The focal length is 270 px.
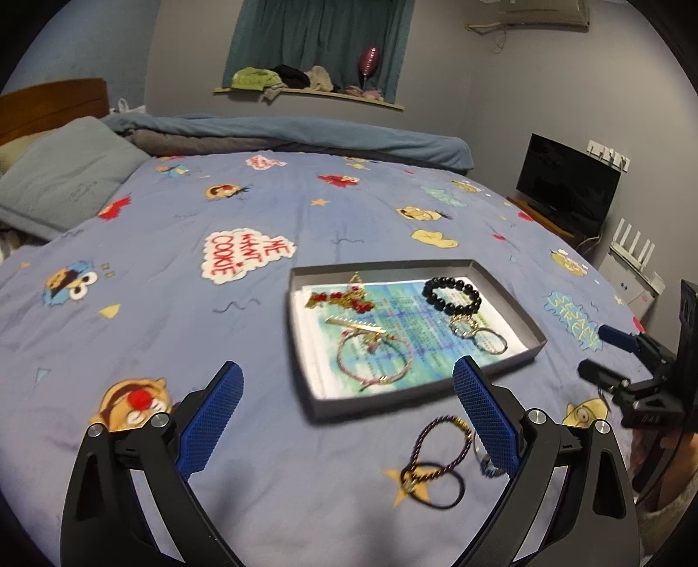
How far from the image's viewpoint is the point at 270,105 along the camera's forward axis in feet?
5.727

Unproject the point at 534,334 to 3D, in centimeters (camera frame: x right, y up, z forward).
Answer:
(24.7, -6.2, 29.3)

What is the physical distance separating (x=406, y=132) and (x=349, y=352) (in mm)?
1244

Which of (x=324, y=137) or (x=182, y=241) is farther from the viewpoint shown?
(x=324, y=137)

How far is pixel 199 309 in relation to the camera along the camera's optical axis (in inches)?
11.36

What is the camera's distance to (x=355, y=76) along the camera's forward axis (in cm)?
217.3

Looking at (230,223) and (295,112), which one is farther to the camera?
(295,112)

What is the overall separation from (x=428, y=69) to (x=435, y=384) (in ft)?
8.770

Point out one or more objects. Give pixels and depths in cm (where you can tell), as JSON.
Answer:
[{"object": "rolled blanket", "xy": [306, 140], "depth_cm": 101.9}, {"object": "grey tray", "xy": [306, 340]}, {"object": "dark cord bracelet", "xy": [441, 441]}, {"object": "red-and-gold chain", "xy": [340, 299]}, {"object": "black bead bracelet", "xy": [452, 297]}, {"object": "pink cord bracelet", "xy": [375, 362]}]

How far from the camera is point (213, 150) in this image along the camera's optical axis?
2.885ft

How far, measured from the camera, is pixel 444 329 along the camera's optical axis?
0.323 m

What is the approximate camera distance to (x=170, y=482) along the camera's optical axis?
40 mm

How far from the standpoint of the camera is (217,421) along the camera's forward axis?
0.080 metres

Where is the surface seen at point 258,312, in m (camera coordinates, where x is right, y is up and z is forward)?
(-0.106, -0.029, 0.302)

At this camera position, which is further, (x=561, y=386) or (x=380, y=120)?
(x=380, y=120)

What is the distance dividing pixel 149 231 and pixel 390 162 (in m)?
1.035

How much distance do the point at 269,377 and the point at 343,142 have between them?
3.619 feet

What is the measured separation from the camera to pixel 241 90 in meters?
1.590
